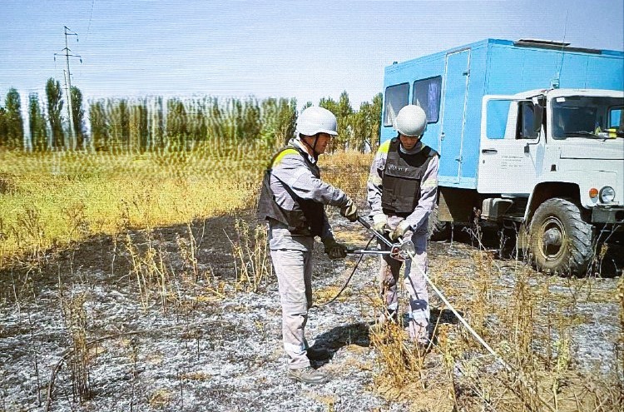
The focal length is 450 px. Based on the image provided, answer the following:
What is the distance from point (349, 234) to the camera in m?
7.67

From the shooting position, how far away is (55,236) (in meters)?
5.86

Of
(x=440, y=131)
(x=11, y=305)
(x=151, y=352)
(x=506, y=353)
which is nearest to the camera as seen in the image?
(x=506, y=353)

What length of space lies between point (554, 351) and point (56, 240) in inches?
225

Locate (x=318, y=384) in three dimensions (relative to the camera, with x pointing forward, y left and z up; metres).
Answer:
(2.95, -0.04, -1.16)

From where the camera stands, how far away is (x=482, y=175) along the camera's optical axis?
6004mm

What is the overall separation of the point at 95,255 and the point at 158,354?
10.5ft

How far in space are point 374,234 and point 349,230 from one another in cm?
482

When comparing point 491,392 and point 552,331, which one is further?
point 552,331

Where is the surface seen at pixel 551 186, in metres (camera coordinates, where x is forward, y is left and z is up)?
(5.34, -2.82, 0.24)

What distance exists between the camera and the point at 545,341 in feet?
11.1

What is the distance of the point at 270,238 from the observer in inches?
118

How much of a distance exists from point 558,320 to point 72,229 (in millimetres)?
5512

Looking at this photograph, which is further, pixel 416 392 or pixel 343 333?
pixel 343 333

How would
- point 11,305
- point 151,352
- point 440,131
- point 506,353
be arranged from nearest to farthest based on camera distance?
point 506,353
point 151,352
point 11,305
point 440,131

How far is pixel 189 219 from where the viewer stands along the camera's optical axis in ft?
21.3

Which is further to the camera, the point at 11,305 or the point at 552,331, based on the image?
the point at 11,305

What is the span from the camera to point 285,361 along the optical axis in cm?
331

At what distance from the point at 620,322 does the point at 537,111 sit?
427 centimetres

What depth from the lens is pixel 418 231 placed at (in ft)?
10.6

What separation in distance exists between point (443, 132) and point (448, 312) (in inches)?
136

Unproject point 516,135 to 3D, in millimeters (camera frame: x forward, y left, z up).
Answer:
(5711, -2572, 890)

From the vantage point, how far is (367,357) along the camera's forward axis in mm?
3350
